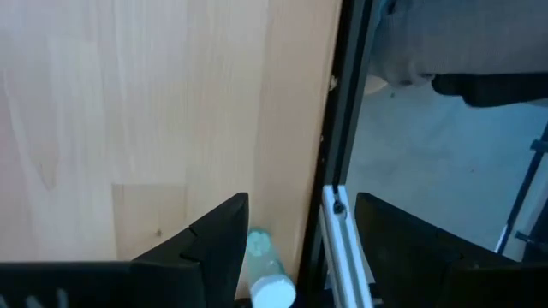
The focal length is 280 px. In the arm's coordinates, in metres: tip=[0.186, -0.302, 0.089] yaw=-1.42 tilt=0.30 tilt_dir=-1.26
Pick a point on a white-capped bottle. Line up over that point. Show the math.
White-capped bottle: at (267, 272)
Going straight down, the gripper lands at: (252, 145)
Error right in the image ≈ -0.003 m
Error up in the image ≈ -0.069 m
Image right, in the arm's axes = (cos(yaw), sin(yaw)) = (cos(-1.42), sin(-1.42)) = (0.150, -0.989)
Image up, in the arm's axes = (-sin(yaw), cos(yaw)) = (0.989, 0.150)
Move = error right × image right + error up × image up = -0.003 × (0.150, -0.989) + (-0.069) × (0.989, 0.150) = (-0.069, -0.007) m
Goal = tip + move = (0.186, -0.302) + (-0.069, -0.007) = (0.117, -0.309) m
Length of the move = √((-0.069)² + (-0.007)²) = 0.069 m
Lined up before moving (within 0.02 m)? 0.069 ≥ 0.02, so no
